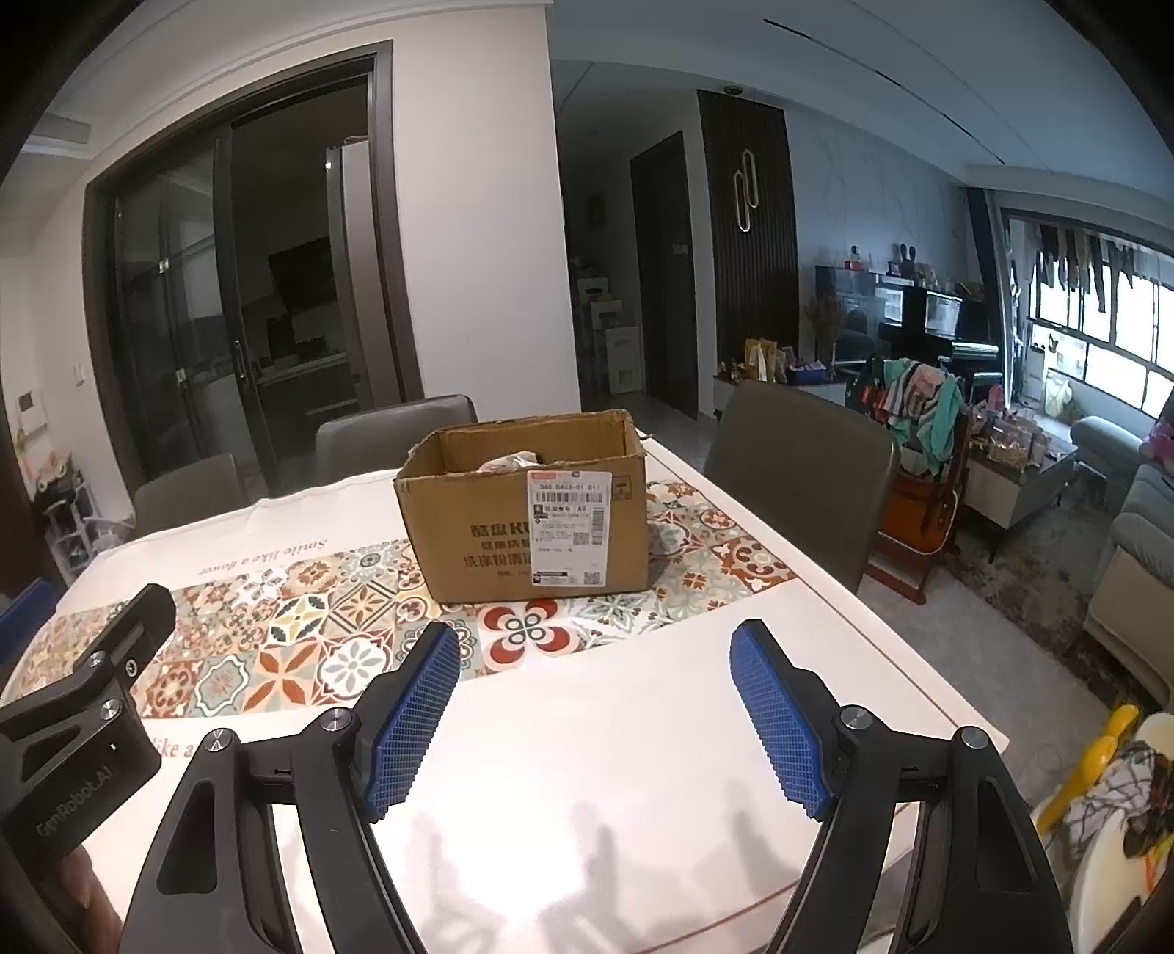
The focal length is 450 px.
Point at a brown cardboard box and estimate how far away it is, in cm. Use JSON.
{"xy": [525, 521], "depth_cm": 41.5}
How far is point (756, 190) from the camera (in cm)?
217.1
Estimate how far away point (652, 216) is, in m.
3.00
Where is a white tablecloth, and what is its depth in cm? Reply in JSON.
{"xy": [587, 734], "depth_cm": 31.7}
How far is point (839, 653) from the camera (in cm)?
35.4
